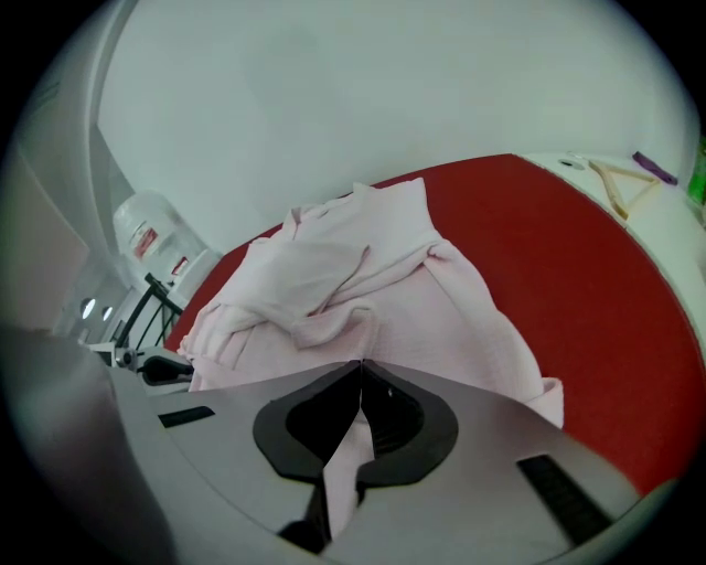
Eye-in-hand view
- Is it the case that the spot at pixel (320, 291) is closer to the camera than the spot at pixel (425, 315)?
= Nope.
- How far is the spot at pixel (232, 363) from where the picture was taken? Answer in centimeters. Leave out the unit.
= 17.4
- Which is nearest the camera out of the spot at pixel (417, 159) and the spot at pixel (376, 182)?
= spot at pixel (417, 159)
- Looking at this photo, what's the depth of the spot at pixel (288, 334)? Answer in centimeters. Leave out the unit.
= 16.6
